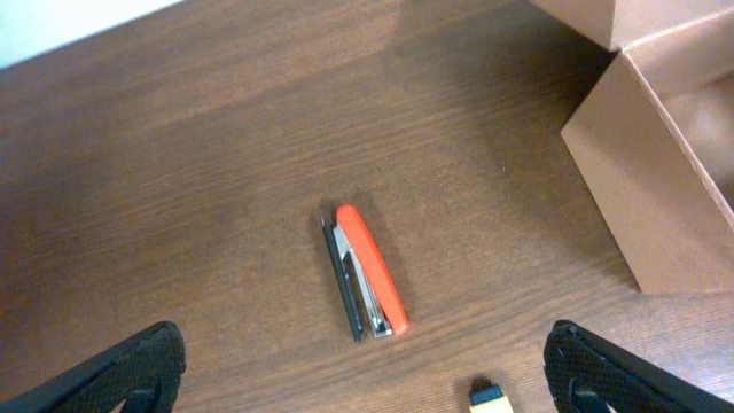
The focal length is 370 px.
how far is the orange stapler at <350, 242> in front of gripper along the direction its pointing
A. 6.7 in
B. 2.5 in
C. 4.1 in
A
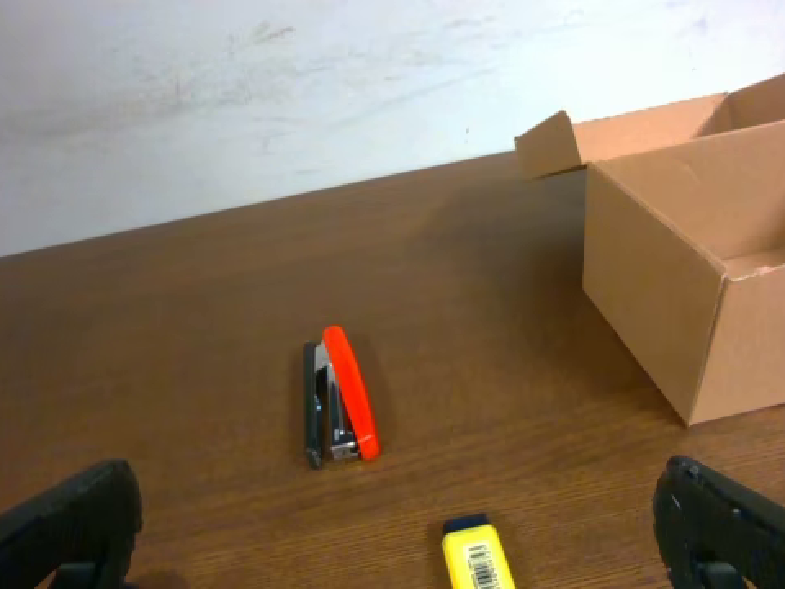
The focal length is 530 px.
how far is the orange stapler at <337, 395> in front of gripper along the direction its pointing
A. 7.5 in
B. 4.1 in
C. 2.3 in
A
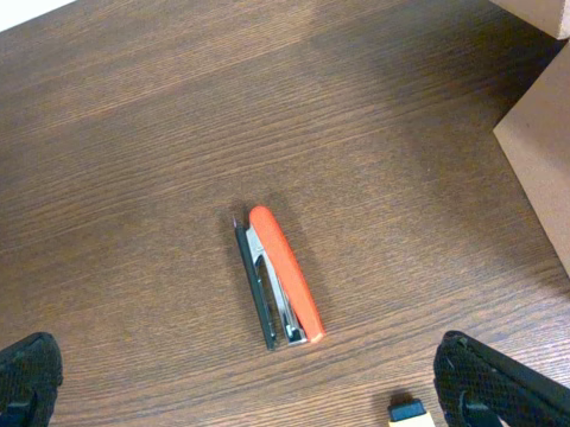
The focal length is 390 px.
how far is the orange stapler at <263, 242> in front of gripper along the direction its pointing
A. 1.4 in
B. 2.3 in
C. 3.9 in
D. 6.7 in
D
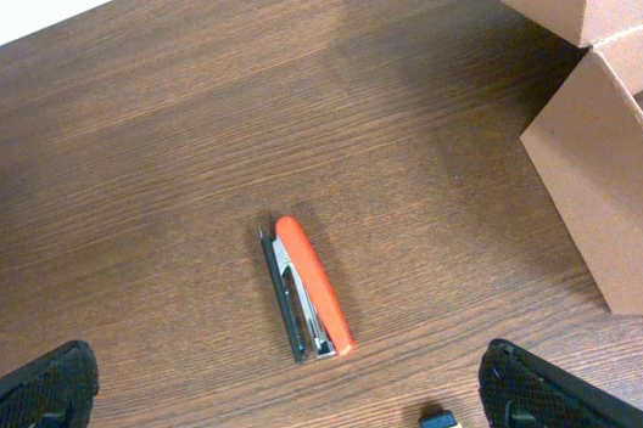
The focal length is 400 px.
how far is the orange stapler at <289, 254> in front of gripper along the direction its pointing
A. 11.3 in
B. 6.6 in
B
